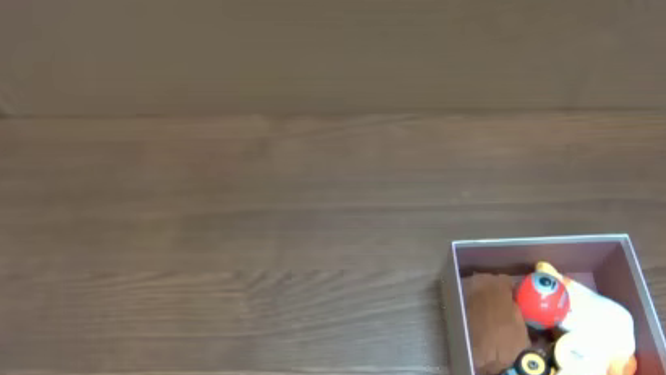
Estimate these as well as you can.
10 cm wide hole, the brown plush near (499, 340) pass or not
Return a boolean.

True

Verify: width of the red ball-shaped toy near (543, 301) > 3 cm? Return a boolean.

True

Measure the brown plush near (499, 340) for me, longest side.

9.8 cm

